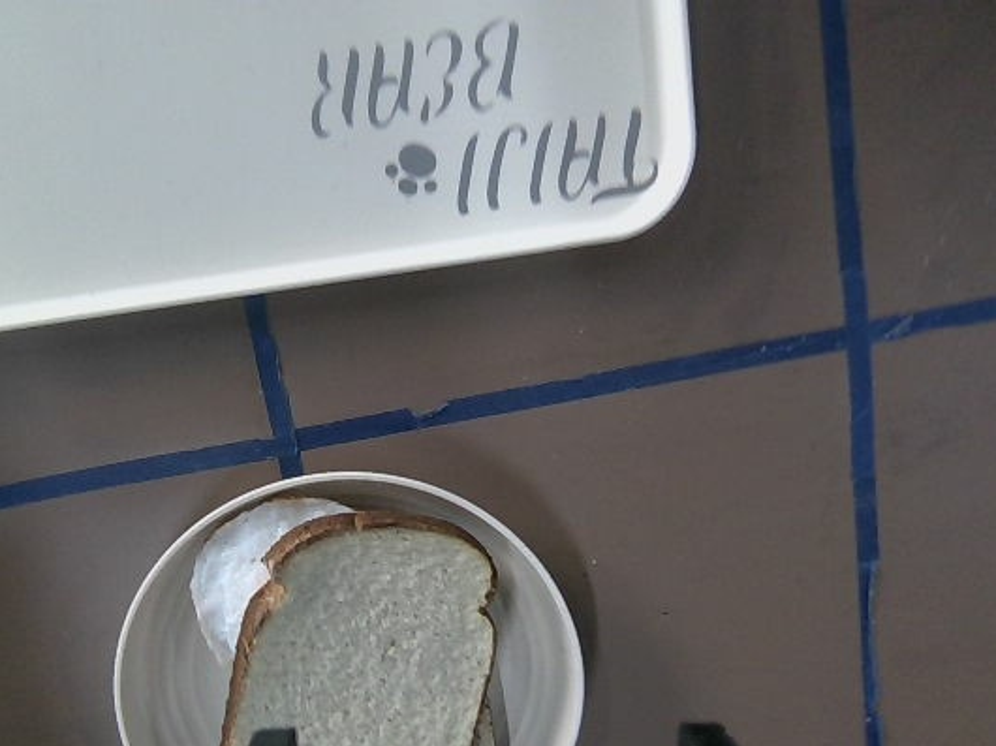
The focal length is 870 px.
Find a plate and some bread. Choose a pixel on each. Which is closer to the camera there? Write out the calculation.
Plate: pixel (168, 681), depth: about 38.4 cm
Bread: pixel (369, 637), depth: about 34.7 cm
Comparison: 34.7 < 38.4
Answer: bread
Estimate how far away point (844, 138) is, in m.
0.35
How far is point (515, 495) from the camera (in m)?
0.38
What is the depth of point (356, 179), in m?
0.34
